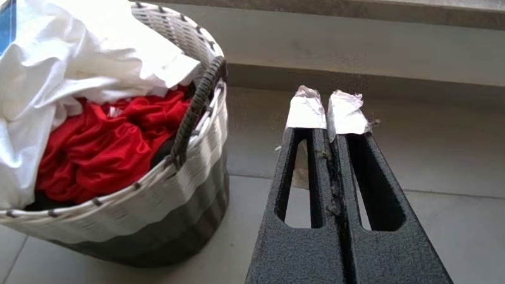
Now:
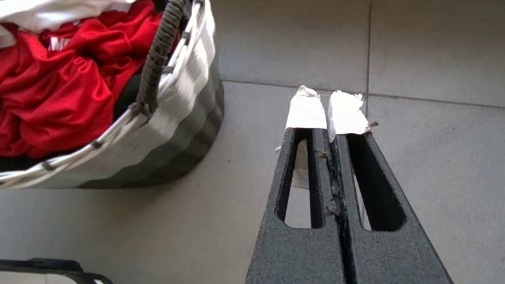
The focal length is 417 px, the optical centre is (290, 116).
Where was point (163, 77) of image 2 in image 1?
[192, 137]
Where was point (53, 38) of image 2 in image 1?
[111, 108]
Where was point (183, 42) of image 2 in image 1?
[207, 114]
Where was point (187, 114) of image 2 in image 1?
[203, 181]
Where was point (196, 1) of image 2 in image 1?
[218, 86]
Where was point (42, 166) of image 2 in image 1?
[92, 201]
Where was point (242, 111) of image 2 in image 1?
[245, 200]
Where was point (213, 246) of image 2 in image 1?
out of view
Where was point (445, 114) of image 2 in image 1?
[427, 202]
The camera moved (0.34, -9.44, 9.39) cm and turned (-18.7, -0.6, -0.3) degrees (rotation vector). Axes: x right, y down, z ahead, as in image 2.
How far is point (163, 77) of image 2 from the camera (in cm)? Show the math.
In image 1: (192, 137)
Lens distortion: small
Without the rotation = (192, 137) rotated by (18.7, 0.6, 0.3) degrees = (193, -3)
Shift in y = -3 − 77 = -80 px
Pixels from centre = -3 − 116 = -119 px
Depth = (focal length × move down − pixels from centre × move ahead) ÷ shift = (417 × (-9.44) − (-119) × 9.39) ÷ (-80) = (-3936.48 − (-1117.41)) ÷ (-80) = -2819.07 ÷ (-80) = 35.2 cm
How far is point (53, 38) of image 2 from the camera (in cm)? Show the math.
In image 1: (111, 108)
Lens distortion: small
Without the rotation = (111, 108) rotated by (18.7, 0.6, 0.3) degrees = (106, -35)
Shift in y = -35 − 38 = -73 px
Pixels from centre = -35 − 116 = -151 px
Depth = (focal length × move down − pixels from centre × move ahead) ÷ shift = (417 × (-9.44) − (-151) × 9.39) ÷ (-73) = (-3936.48 − (-1417.89)) ÷ (-73) = -2518.59 ÷ (-73) = 34.5 cm
